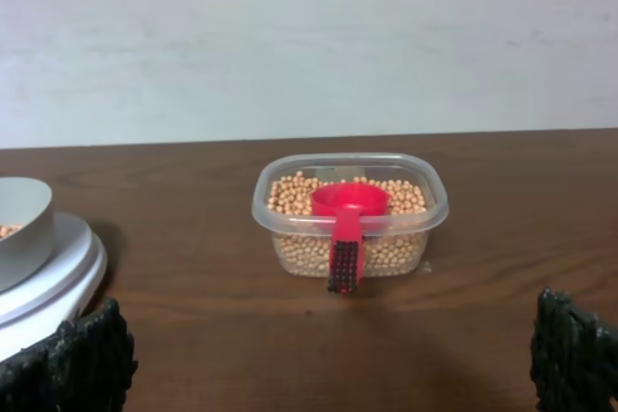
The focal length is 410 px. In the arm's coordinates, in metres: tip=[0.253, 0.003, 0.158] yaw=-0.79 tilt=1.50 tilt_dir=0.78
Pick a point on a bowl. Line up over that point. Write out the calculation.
Bowl: at (11, 254)
Going straight down, the gripper lands: below the image
Error right in the image ≈ -0.223 m
Error up in the image ≈ 0.160 m
Image right, in the arm's axes = (cos(yaw), sin(yaw)) = (cos(-0.79), sin(-0.79)) = (0.704, -0.710)
Image up, in the arm's axes = (-sin(yaw), cos(yaw)) = (0.710, 0.704)
Move = error right · image right + error up · image up = -0.223 · (0.704, -0.710) + 0.160 · (0.710, 0.704) = (-0.043, 0.271) m
New position = tip + move = (0.253, 0.003) + (-0.043, 0.271) = (0.210, 0.274) m
Distance to move = √((-0.043)² + 0.271²) = 0.274 m
Lined up before the move (within 0.02 m)? 0.274 ≥ 0.02, so no
